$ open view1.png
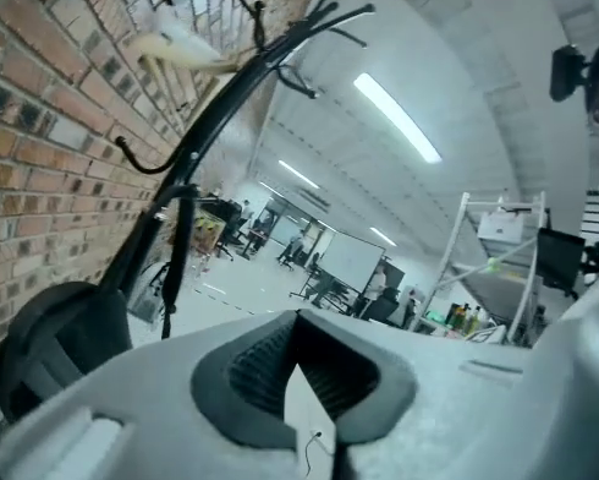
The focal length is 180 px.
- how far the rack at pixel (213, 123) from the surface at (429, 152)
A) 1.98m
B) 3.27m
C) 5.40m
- A)
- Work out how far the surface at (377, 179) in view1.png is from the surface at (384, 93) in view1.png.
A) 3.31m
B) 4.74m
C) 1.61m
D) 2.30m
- D)
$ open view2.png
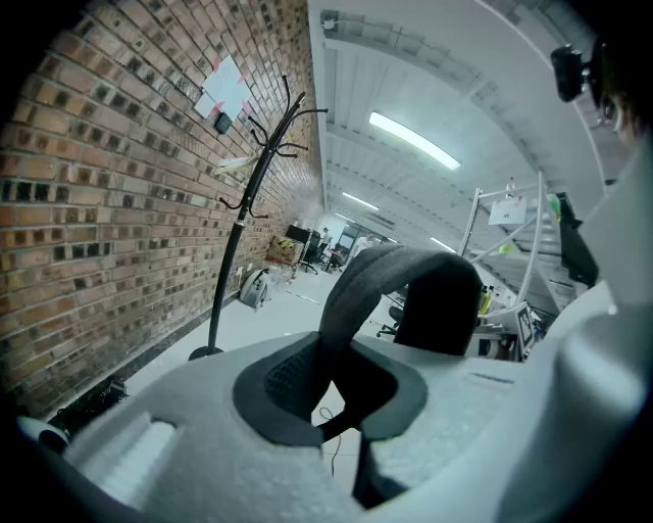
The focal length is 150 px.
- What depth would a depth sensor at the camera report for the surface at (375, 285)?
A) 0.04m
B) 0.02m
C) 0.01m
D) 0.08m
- D)
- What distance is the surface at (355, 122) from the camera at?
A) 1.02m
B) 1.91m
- B)
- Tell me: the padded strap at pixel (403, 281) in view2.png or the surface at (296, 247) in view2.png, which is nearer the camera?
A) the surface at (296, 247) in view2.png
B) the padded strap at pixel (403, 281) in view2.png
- B)
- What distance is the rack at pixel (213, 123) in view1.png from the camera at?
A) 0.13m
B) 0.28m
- B)
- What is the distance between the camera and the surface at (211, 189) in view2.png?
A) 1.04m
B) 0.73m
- B)
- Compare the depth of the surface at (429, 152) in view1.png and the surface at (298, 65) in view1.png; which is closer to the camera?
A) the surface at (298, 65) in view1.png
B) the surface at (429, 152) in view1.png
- B)
